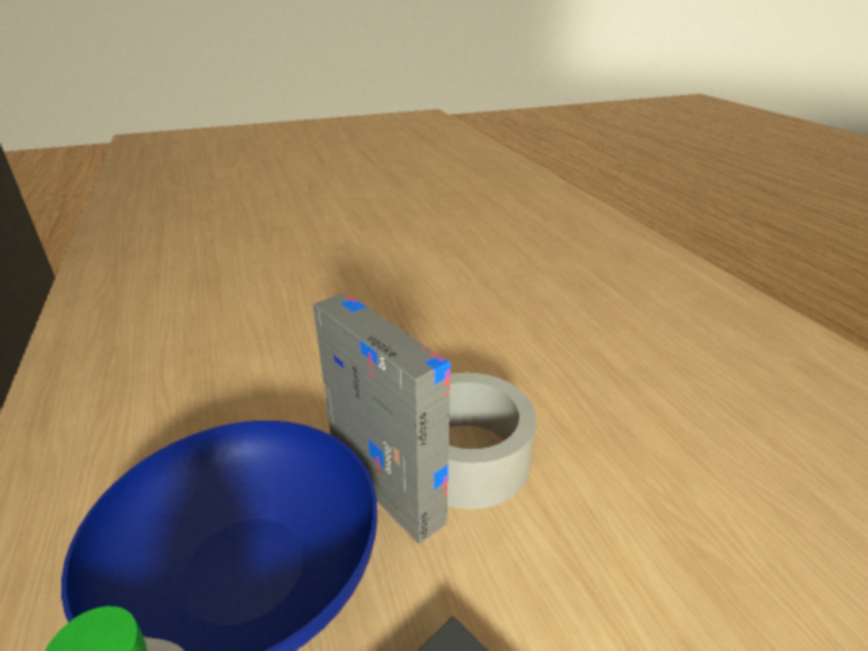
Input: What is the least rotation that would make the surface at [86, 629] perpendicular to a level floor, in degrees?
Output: about 90°
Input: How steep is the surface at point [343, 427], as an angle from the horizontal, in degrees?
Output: about 90°
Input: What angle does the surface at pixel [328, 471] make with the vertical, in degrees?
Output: about 42°
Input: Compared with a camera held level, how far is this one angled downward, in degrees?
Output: about 33°
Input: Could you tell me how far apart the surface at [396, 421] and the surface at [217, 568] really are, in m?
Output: about 0.16 metres
